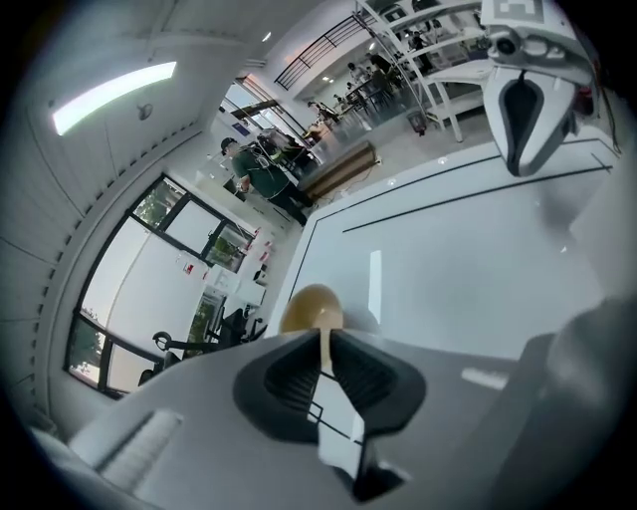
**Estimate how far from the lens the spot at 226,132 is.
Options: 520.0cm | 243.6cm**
243.6cm

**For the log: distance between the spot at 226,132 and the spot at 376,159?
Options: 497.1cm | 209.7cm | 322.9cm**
322.9cm

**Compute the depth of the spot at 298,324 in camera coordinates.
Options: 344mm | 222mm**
222mm

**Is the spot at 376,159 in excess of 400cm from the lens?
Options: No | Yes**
No

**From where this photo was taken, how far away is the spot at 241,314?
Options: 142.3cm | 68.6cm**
142.3cm

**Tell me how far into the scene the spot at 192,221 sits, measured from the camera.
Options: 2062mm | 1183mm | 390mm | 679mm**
2062mm

